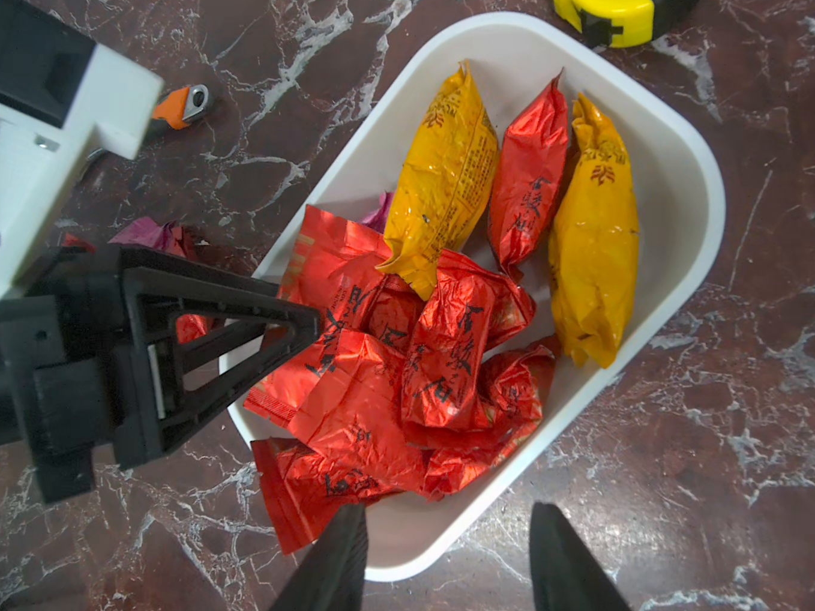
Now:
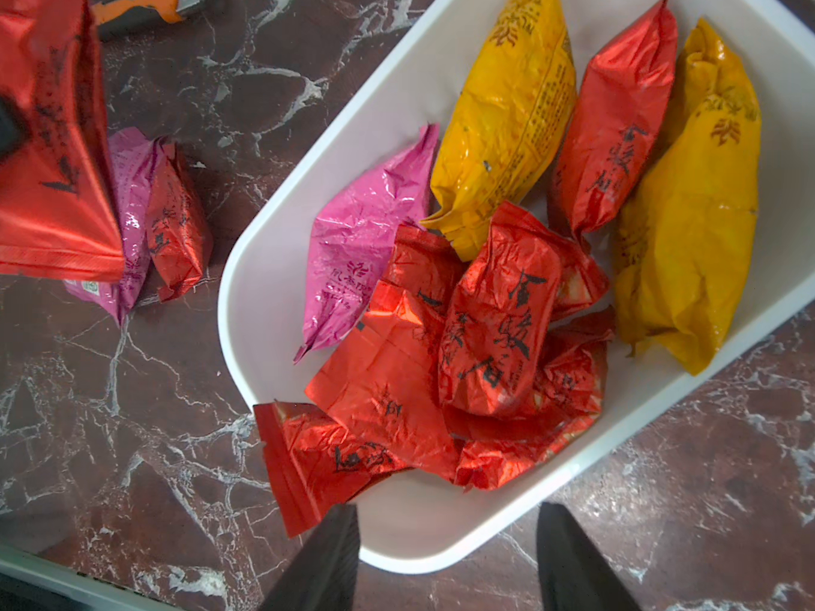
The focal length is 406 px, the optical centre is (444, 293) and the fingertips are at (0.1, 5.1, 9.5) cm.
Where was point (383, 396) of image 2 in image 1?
[353, 426]
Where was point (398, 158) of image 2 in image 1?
[367, 220]
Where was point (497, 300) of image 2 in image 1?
[450, 331]
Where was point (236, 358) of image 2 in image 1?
[237, 405]
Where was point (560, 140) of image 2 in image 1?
[489, 194]
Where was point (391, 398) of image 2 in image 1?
[360, 427]
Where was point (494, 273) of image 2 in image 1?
[445, 308]
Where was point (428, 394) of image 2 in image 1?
[393, 420]
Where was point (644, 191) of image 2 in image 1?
[556, 227]
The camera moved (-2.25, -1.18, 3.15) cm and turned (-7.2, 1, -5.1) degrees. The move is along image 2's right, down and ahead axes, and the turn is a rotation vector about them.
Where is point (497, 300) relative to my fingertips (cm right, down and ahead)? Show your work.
Same point in image 1: (450, 331)
Lens distortion: small
With the camera's turn undone = (450, 331) rotated by (7.2, -1, 5.1) degrees = (442, 280)
Disparity in x = 442 - 497 = -55 px
Pixels from centre = 442 - 444 = -2 px
Depth = (focal length · move right - pixels from centre · move ahead) / disparity = (406 · (-2.25) - (-2) · 3.15) / (-55) = (-913.5 - (-6.3)) / (-55) = -907.2 / (-55) = 16.5 cm
Right of the camera = (x - centre x) · depth / focal length = (497 - 444) · 16.5 / 406 = 2.2 cm
Down from the camera = (y - centre y) · depth / focal length = (300 - 293) · 16.5 / 406 = 0.3 cm
Offset = (right, down, depth) - fingertips = (2.2, 0.3, 16.5) - (0.1, 5.1, 9.5) = (2.1, -4.8, 7.0) cm
Between the fingers? no
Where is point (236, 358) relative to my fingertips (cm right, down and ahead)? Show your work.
Same point in image 1: (237, 405)
Lens distortion: small, but non-square pixels can throw off triangulation
Depth by eye ≈ 19.4 cm
Right of the camera ≈ -9.9 cm
Down from the camera ≈ 2.9 cm
Offset = (right, down, depth) - fingertips = (-9.9, 2.9, 19.4) - (0.1, 5.1, 9.5) = (-10.0, -2.2, 9.9) cm
Between the fingers? no
